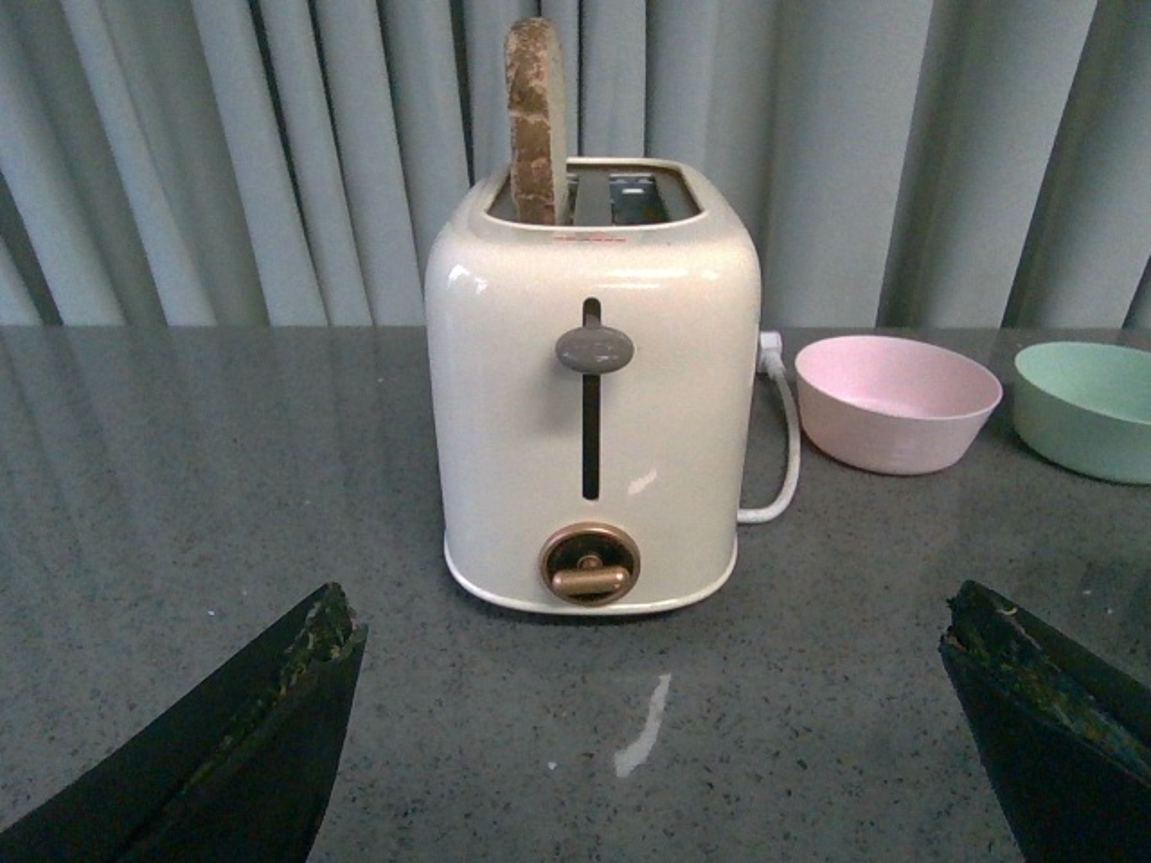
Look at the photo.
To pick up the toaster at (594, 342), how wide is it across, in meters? Approx. 0.117 m.
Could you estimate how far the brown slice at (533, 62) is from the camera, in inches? Approx. 10.9 in.
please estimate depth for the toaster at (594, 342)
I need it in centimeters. Approx. 21.5 cm.
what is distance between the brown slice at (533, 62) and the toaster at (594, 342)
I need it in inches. Approx. 5.3 in.
